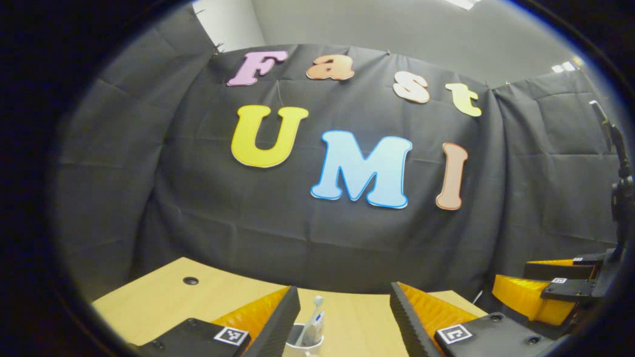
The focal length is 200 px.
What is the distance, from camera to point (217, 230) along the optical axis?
77.7cm

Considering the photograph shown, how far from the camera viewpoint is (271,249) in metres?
0.766

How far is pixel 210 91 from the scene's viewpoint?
0.879 metres

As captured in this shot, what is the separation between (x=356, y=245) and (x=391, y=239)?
0.160 m

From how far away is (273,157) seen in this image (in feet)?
2.704

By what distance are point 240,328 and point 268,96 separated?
996 millimetres

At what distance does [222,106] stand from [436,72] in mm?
1233

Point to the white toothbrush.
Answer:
(315, 316)

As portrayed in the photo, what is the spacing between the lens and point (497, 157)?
25.83 inches

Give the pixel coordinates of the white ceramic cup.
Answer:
[299,353]

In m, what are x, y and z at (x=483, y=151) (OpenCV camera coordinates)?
(0.794, -0.188, 0.693)

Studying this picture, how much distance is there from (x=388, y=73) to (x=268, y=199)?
948 mm

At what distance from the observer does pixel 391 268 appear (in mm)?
736

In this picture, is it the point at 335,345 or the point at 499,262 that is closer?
the point at 335,345

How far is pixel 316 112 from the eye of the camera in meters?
0.851

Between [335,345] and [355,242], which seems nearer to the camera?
[335,345]

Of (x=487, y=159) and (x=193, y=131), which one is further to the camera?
(x=193, y=131)

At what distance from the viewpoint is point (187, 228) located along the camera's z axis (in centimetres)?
77.4

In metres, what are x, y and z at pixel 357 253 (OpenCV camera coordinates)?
(0.165, 0.359, 0.754)
